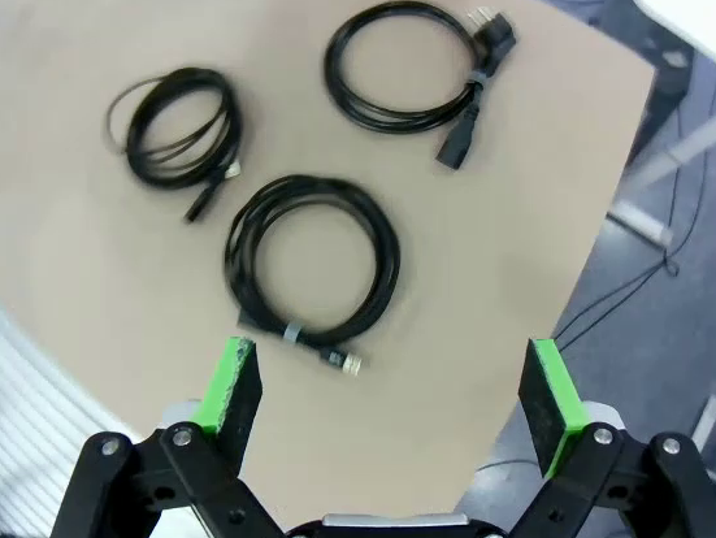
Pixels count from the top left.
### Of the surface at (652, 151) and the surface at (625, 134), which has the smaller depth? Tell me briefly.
The surface at (625, 134) is in front.

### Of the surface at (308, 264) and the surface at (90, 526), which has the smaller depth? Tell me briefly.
The surface at (90, 526) is in front.

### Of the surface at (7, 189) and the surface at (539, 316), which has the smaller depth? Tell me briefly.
The surface at (539, 316) is in front.

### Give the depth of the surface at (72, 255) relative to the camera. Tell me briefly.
0.444 m, roughly.

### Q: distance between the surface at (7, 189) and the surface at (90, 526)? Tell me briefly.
My estimate is 0.576 m.

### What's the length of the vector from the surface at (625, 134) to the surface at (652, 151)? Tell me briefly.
Around 1.101 m.

